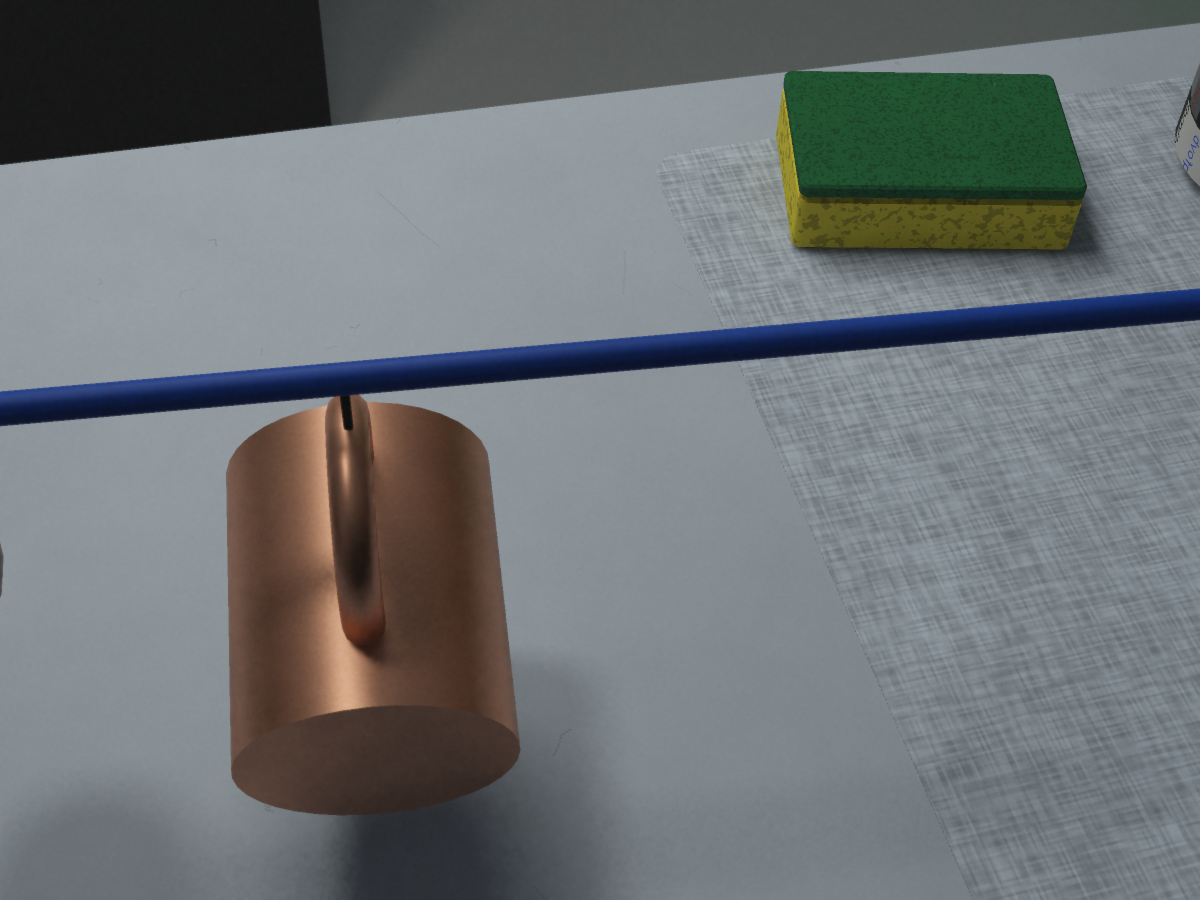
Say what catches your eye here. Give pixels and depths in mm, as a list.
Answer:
- mug (366, 655): 393 mm

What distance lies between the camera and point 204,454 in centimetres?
57.0

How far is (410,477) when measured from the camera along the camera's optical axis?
0.422 m

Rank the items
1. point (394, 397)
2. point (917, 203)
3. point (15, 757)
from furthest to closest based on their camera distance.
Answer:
point (917, 203)
point (394, 397)
point (15, 757)

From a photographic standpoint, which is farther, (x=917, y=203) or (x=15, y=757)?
(x=917, y=203)

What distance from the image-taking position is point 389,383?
36.9 centimetres

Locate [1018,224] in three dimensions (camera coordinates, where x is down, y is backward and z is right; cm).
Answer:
(-8.3, -63.6, 15.5)

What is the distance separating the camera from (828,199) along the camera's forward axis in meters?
0.626

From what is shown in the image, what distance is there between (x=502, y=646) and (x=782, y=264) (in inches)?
10.38

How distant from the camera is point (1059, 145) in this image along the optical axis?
2.099 feet

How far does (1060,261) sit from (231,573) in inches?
14.05

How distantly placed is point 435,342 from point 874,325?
0.254 m

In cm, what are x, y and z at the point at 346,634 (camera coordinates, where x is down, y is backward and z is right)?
(4.2, -39.2, -5.8)

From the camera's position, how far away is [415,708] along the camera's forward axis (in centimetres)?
39.1

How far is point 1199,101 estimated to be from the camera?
657mm

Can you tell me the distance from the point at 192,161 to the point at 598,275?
0.167 meters

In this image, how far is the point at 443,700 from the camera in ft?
1.290

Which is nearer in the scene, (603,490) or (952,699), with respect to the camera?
(952,699)
